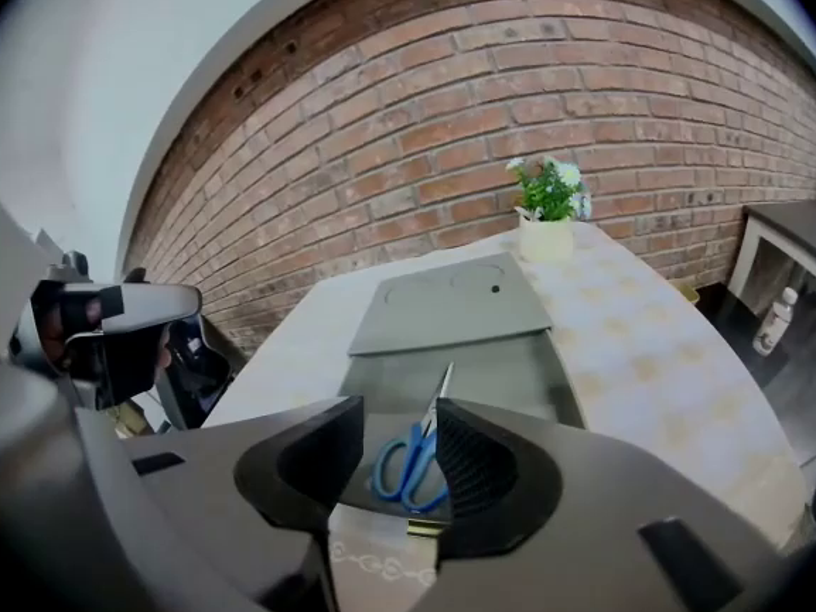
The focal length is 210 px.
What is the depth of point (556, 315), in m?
0.251
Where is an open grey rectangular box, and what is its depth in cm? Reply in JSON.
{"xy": [522, 368], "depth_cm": 20.7}
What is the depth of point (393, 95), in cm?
35.1
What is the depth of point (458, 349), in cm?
25.6
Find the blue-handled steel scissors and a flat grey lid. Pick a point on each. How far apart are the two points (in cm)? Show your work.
Blue-handled steel scissors: pixel (416, 457), depth: about 16.5 cm
Flat grey lid: pixel (453, 304), depth: about 27.0 cm
Difference in the image plane: about 14.2 cm
Depth difference = 27.0 - 16.5 = 10.5 cm
Straight-line distance = sqrt(difference in the image plane^2 + depth difference^2) = sqrt(14.2^2 + 10.5^2) = 17.7 cm
